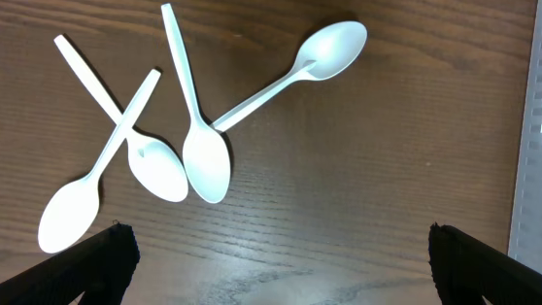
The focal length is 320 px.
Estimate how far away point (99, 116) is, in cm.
26.2
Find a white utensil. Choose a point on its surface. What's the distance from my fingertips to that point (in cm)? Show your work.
Where the fingertips would meet: pixel (276, 242), depth: about 9.5 cm
White utensil: pixel (70, 212), depth: about 25.6 cm
Ahead = object depth - fingertip depth = 25.6 - 9.5 = 16.1 cm
Right of the fingertips: about -17.0 cm
Down from the fingertips: about 3.3 cm
Straight-line distance = sqrt(ahead^2 + right^2 + down^2) = sqrt(16.1^2 + (-17.0)^2 + 3.3^2) = 23.6 cm
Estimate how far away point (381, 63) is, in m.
0.265
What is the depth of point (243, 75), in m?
0.263
